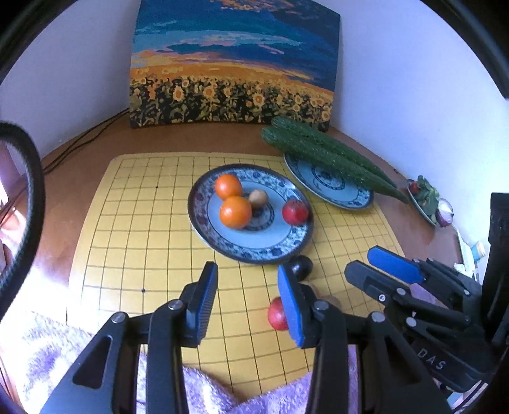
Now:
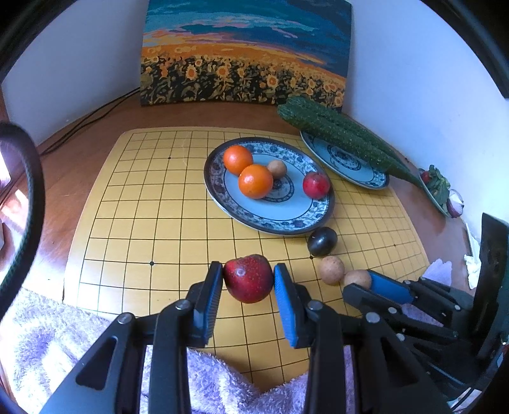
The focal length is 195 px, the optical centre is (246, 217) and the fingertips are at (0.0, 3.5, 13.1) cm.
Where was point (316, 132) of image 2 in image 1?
[299, 155]
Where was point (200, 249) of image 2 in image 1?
[185, 278]
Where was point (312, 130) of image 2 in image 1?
[295, 153]
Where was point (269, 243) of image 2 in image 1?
[248, 271]
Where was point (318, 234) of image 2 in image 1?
[293, 262]
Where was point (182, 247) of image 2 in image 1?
[170, 276]
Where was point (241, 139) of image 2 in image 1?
[225, 166]
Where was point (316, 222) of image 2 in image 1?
[293, 249]
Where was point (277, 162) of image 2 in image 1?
[257, 192]
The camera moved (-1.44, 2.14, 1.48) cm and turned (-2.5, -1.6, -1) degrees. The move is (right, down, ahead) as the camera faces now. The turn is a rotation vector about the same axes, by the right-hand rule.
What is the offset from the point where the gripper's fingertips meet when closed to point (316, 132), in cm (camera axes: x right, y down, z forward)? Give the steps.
Match in image 1: (299, 155)
Lens distortion: too large to triangulate
Depth ≈ 26.0 cm
Right of the camera ≈ 10.5 cm
Down from the camera ≈ -12.6 cm
From the fingertips = (right, down, depth) - fingertips = (10.5, -12.6, 26.0) - (0.0, 3.5, 13.1) = (10.5, -16.1, 12.9) cm
Is that point where the fingertips would close? no
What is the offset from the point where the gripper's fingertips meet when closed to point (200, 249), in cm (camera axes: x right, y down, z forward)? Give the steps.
Match in image 1: (185, 278)
Lens distortion: too large to triangulate
Depth ≈ 15.8 cm
Right of the camera = (x - centre x) · depth / focal length = (200 - 246) · 15.8 / 195 = -3.7 cm
Down from the camera = (y - centre y) · depth / focal length = (249 - 217) · 15.8 / 195 = 2.6 cm
From the fingertips = (right, down, depth) - fingertips = (-3.7, 2.6, 15.8) - (0.0, 3.5, 13.1) = (-3.7, -0.9, 2.7) cm
Is that point where the fingertips would close? no
